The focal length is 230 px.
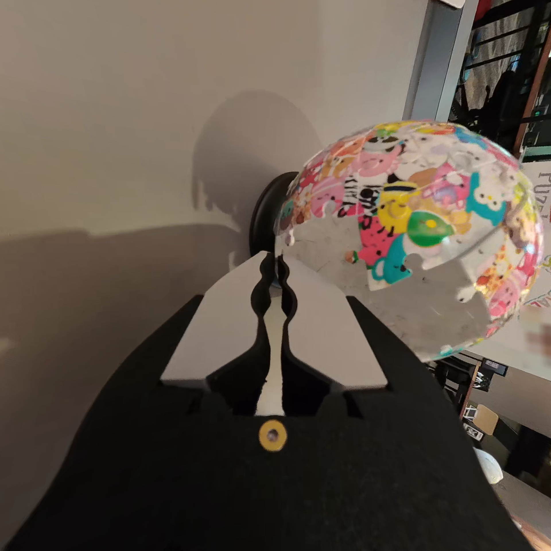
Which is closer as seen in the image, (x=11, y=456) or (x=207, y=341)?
(x=207, y=341)

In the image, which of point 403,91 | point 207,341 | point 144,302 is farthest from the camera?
point 403,91

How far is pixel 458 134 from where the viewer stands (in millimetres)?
87

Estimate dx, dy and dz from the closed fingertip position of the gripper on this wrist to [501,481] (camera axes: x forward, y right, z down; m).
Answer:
(3.969, 4.015, 3.678)

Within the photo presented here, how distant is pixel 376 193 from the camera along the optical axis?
84 millimetres

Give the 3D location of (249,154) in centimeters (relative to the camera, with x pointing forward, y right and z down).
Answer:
(14.1, -1.6, -7.4)

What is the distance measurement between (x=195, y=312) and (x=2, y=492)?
11.6 cm

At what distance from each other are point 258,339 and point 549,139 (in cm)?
256.6

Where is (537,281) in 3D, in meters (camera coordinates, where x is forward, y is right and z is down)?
(0.236, 0.267, 0.006)

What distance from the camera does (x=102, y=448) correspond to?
5.0 centimetres

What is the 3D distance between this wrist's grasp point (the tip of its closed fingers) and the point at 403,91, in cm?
26.4

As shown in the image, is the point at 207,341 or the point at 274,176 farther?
the point at 274,176

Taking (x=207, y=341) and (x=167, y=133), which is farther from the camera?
(x=167, y=133)

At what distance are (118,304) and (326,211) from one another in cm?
10.5

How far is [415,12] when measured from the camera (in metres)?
0.23

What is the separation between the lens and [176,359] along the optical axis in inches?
2.69

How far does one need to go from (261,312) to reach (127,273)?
68mm

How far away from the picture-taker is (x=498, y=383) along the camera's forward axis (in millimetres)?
4732

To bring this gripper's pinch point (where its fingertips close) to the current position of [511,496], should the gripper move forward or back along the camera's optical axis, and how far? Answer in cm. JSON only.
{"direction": "forward", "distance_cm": 375.2}

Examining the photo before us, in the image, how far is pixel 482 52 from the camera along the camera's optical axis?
2521mm

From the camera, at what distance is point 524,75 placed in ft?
5.06

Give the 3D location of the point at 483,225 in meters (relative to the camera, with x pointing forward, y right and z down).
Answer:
(0.076, 0.069, -0.016)

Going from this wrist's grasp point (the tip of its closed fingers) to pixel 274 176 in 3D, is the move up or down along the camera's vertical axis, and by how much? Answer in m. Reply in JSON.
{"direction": "up", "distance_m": 0.058}

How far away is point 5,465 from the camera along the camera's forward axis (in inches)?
3.76

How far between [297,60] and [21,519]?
0.28 m

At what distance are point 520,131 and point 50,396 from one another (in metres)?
2.32

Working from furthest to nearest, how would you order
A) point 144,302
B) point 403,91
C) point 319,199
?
point 403,91 > point 144,302 > point 319,199
